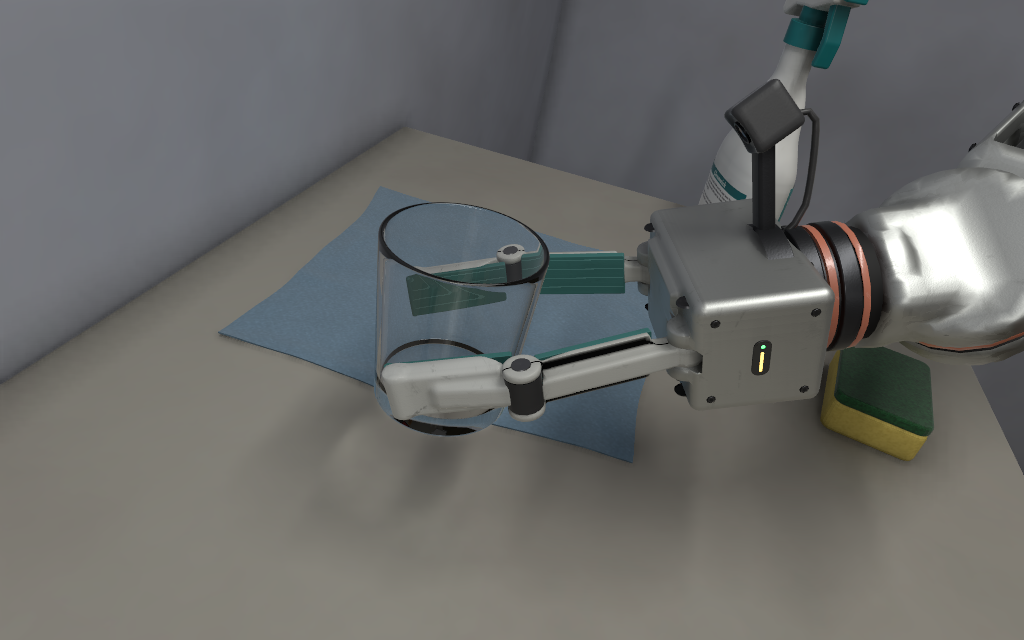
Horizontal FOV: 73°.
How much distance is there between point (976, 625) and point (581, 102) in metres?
1.403

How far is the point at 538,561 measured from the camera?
0.359m

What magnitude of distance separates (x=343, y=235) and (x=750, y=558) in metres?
0.407

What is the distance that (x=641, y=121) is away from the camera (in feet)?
5.208

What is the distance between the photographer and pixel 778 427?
1.601ft

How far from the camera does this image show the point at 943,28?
1338mm

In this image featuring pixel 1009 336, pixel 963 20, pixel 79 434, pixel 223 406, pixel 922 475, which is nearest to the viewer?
pixel 1009 336

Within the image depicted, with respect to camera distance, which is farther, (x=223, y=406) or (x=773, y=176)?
(x=223, y=406)

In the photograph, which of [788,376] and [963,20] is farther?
[963,20]

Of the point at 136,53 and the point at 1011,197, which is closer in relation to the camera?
the point at 1011,197

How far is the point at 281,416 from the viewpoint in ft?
1.348

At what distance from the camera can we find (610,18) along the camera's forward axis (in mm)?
1498

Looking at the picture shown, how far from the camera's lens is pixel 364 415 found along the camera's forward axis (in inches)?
16.70

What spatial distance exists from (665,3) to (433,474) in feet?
4.429

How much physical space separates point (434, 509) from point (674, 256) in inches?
7.25

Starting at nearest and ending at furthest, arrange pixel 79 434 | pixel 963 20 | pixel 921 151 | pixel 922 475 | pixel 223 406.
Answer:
pixel 79 434 < pixel 223 406 < pixel 922 475 < pixel 963 20 < pixel 921 151

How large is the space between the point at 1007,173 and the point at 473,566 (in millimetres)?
311

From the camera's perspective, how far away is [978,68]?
4.443 feet

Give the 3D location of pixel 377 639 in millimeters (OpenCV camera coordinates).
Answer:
(-60, 143, 309)

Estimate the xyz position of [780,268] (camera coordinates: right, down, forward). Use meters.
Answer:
(0.118, -0.023, 0.304)

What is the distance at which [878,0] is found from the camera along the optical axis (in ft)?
4.415

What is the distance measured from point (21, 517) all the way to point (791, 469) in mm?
434

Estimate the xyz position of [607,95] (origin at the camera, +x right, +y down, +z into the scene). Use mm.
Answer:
(218, -512, 1580)
